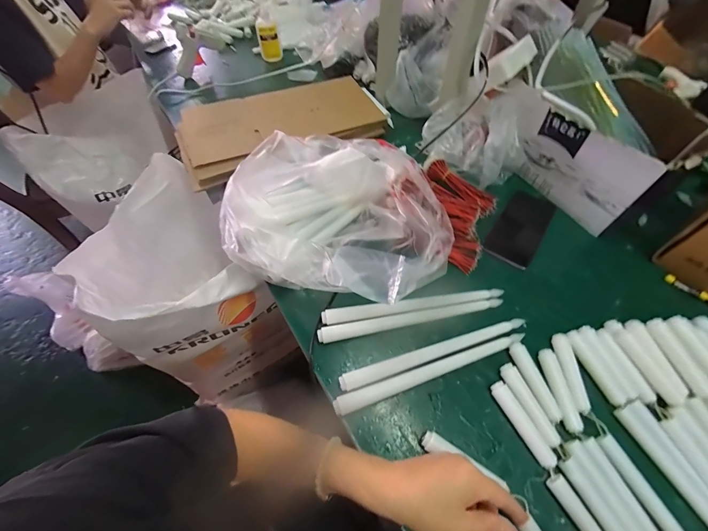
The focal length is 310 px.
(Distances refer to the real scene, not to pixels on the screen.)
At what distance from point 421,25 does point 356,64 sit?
17.0 centimetres

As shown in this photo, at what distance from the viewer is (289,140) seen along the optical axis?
466mm

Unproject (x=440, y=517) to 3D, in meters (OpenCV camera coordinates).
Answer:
(0.072, 0.212, 0.255)

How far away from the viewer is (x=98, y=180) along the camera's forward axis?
2.985 feet

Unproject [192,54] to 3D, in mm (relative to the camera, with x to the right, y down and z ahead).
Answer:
(-395, -516, 746)

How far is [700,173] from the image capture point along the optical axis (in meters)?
0.57

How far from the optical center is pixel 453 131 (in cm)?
54.1

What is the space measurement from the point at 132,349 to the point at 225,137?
17.55 inches

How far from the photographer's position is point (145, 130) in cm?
103.5

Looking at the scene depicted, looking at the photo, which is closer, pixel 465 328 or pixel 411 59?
pixel 465 328

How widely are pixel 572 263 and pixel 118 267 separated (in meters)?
0.74

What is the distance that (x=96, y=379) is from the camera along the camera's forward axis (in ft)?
3.76

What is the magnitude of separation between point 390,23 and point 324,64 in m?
0.23

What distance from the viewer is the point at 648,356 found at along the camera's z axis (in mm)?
365

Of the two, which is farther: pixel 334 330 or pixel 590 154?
pixel 590 154

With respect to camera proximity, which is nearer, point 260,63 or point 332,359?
point 332,359

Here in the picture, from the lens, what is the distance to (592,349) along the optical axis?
1.246ft

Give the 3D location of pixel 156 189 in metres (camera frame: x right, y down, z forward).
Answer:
(-0.383, -0.146, 0.594)

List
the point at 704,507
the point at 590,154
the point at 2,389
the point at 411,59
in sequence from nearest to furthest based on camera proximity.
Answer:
the point at 704,507
the point at 590,154
the point at 411,59
the point at 2,389

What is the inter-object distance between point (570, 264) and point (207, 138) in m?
0.71

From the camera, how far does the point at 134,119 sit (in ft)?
3.29

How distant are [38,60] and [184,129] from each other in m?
1.10

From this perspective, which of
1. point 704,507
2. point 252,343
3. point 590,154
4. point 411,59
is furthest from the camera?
point 252,343
